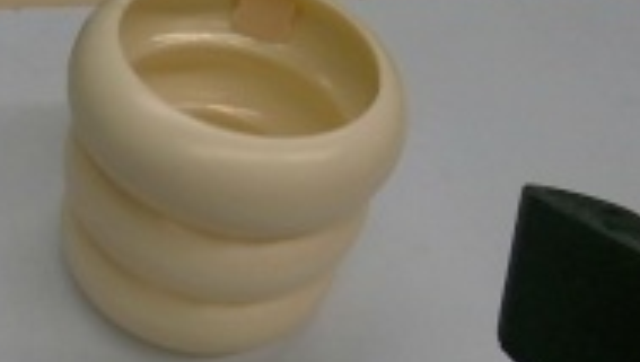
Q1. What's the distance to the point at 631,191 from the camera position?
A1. About 38.5 cm

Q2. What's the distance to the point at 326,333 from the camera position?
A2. About 27.3 cm

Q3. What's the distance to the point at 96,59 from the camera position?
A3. About 19.8 cm

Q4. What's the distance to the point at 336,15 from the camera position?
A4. About 25.0 cm

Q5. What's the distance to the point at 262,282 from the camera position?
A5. About 22.1 cm

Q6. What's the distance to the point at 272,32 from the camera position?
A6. About 26.0 cm

